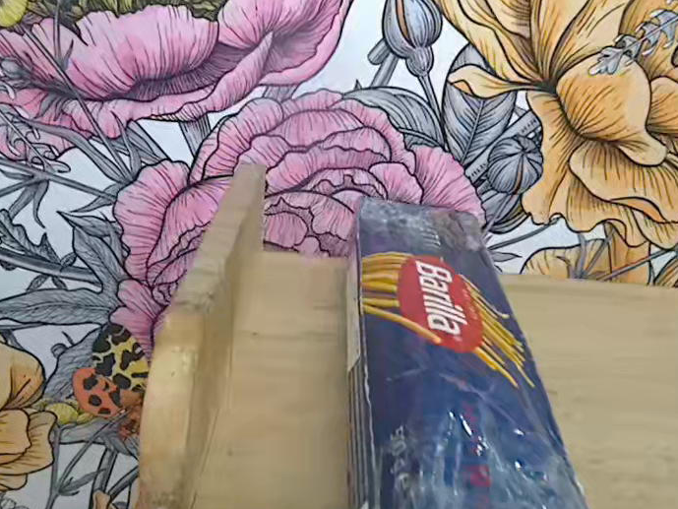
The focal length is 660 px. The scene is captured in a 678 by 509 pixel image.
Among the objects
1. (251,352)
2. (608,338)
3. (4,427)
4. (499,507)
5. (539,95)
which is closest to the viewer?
(499,507)

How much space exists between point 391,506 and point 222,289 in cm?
10.8

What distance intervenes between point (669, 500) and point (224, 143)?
0.400 m

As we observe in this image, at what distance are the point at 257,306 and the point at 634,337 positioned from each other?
0.195m

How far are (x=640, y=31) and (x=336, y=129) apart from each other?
26.6 cm

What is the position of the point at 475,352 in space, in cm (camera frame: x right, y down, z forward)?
(4.7, 3.2, 23.0)

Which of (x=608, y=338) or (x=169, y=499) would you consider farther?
(x=608, y=338)

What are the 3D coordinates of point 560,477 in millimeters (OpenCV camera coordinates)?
(61, 57, 183)

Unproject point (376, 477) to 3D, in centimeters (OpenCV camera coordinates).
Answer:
(1.0, 5.9, 18.8)

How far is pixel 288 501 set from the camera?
0.731 ft

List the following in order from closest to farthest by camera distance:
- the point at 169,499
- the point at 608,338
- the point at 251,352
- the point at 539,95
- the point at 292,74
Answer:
the point at 169,499 < the point at 251,352 < the point at 608,338 < the point at 292,74 < the point at 539,95

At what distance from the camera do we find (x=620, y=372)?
1.024ft

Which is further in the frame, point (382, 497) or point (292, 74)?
point (292, 74)

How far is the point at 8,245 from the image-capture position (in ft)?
1.769

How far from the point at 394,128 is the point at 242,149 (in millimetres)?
126

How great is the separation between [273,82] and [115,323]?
0.239 m

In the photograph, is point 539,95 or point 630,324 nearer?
point 630,324

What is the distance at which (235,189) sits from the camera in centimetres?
33.2

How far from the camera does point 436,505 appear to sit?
0.550 ft

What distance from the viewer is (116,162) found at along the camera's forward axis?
528 millimetres

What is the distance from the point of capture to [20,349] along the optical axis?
57.5cm

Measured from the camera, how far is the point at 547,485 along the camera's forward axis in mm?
178

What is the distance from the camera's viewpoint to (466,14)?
52.8cm
